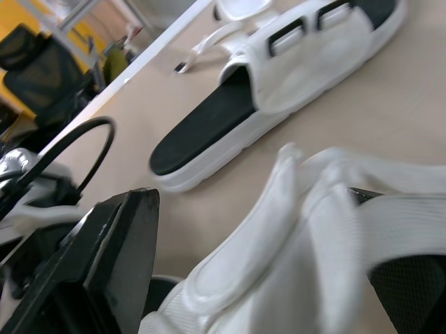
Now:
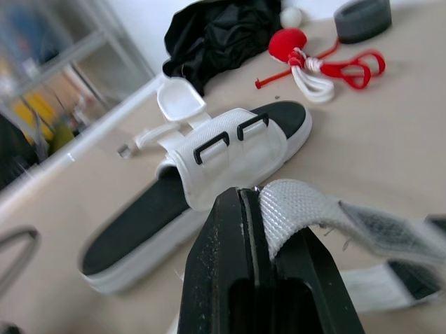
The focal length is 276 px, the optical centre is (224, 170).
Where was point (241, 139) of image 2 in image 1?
[319, 29]
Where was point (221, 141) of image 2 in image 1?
[298, 29]
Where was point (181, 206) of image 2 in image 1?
[248, 110]
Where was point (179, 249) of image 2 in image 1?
[241, 153]
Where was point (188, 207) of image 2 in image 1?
[255, 110]
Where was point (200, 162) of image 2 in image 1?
[273, 54]
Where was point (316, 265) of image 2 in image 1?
on the gripper
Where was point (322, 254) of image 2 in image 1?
on the gripper
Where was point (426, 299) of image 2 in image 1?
out of view
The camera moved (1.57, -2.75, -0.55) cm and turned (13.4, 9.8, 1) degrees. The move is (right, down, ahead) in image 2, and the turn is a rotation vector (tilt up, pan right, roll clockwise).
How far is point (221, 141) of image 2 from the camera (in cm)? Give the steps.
In image 1: (298, 29)
Lens distortion: small
With the camera's turn undone = (298, 29) rotated by (-13.4, -9.8, -1) degrees = (243, 105)
Parallax in y = 105 − 141 = -36 px
Pixels from centre = 105 − 170 = -65 px
Depth = (focal length × move down − pixels from centre × move ahead) / parallax = (276 × (-2.75) − (-65) × (-0.55)) / (-36) = (-759 − 35.75) / (-36) = -794.75 / (-36) = 22.1 cm
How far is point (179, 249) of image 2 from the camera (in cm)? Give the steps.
In image 1: (241, 153)
Lens distortion: small
With the camera's turn undone = (241, 153) rotated by (-13.4, -9.8, -1) degrees = (194, 218)
Parallax in y = 218 − 249 = -31 px
Pixels from centre = 218 − 170 = 48 px
Depth = (focal length × move down − pixels from centre × move ahead) / parallax = (276 × (-2.75) − 48 × (-0.55)) / (-31) = (-759 − (-26.4)) / (-31) = -732.6 / (-31) = 23.6 cm
